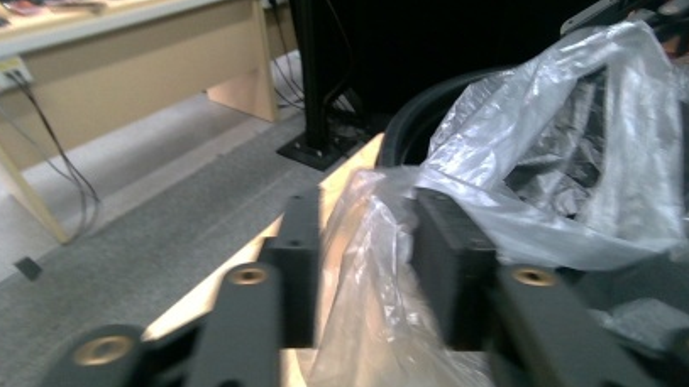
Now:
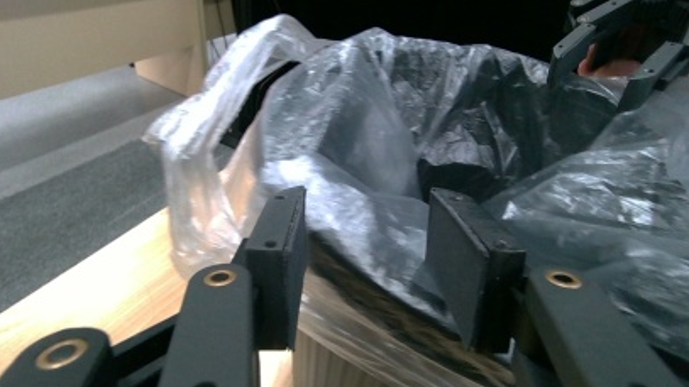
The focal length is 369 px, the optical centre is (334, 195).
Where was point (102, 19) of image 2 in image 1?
[179, 53]
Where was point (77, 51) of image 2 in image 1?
[159, 85]
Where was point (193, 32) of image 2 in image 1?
[258, 54]
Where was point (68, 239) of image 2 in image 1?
[160, 258]
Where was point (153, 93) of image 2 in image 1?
[224, 116]
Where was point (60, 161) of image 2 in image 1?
[149, 186]
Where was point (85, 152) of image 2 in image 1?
[170, 177]
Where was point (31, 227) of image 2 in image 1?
[129, 248]
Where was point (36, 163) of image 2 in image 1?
[130, 189]
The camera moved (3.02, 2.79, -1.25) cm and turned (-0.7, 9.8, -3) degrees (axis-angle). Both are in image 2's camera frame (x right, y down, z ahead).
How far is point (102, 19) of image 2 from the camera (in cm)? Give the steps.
In image 1: (179, 53)
Lens distortion: small
Without the rotation = (179, 53) rotated by (0.7, -9.8, 3) degrees = (106, 24)
Disparity in y = 24 − 19 = 5 px, too small to triangulate
Depth by eye ≈ 141.2 cm
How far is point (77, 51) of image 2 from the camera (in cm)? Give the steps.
In image 1: (159, 85)
Lens distortion: small
Without the rotation = (159, 85) rotated by (0.7, -9.8, 3) degrees = (80, 57)
Disparity in y = 57 − 51 = 6 px, too small to triangulate
Depth by eye ≈ 138.3 cm
